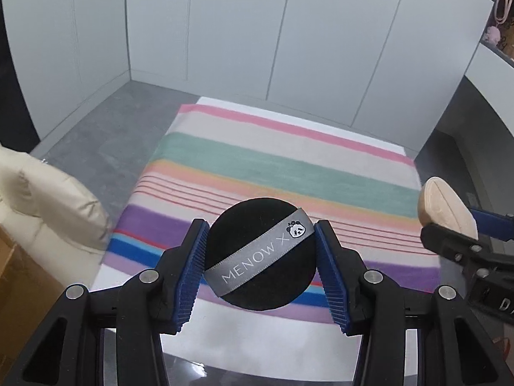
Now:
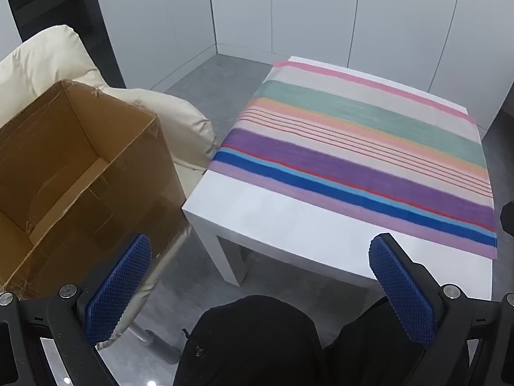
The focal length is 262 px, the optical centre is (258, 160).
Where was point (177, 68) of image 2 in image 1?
[87, 99]
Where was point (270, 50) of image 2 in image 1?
[185, 76]
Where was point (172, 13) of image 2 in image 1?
[84, 38]
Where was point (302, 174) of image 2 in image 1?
hidden
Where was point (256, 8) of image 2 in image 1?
[171, 31]
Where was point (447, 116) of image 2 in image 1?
[381, 162]
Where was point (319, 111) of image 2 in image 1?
[228, 174]
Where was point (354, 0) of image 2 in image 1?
[277, 23]
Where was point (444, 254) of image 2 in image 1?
hidden
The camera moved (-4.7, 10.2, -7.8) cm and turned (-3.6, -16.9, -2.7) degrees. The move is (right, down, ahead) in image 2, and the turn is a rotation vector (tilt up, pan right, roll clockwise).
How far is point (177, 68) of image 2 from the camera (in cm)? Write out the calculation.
Same point in image 1: (87, 99)
Lens distortion: too large to triangulate
Depth by eye ≈ 143.7 cm
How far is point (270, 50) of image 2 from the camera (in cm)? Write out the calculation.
Same point in image 1: (185, 76)
Lens distortion: too large to triangulate
Depth by eye ≈ 149.2 cm
